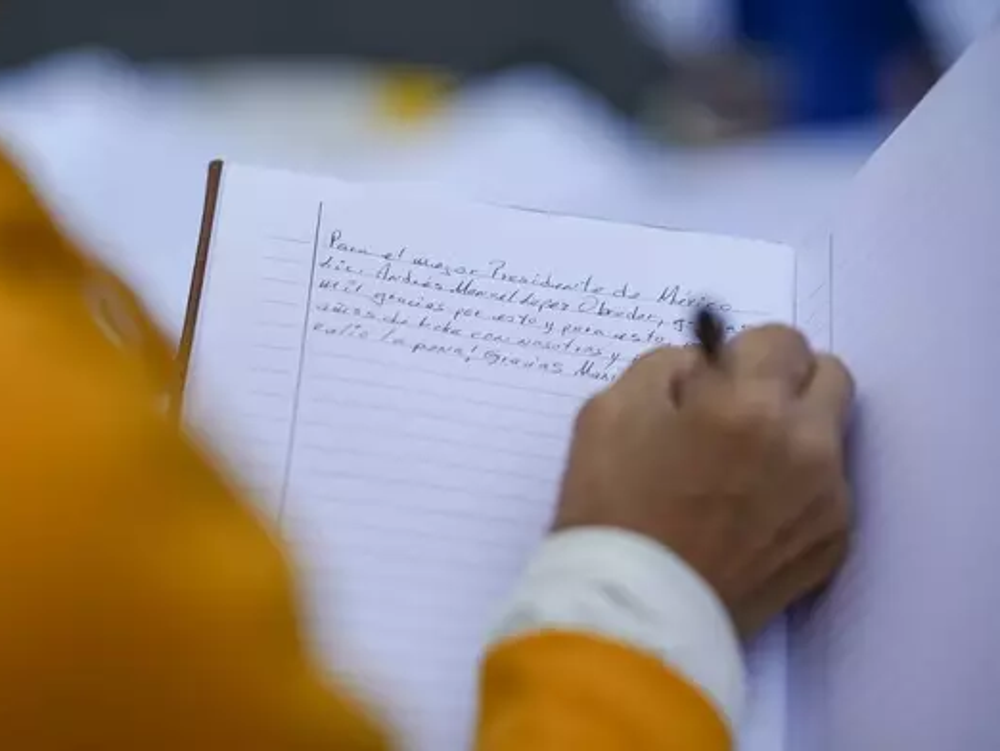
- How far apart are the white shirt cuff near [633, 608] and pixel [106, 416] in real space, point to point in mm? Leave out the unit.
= 186
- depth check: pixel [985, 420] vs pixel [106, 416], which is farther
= pixel [985, 420]
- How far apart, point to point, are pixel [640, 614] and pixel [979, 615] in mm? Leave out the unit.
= 111
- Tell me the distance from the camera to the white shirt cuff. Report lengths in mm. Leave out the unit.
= 655
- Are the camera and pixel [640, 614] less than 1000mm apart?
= Yes.
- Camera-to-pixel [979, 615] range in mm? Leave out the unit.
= 663
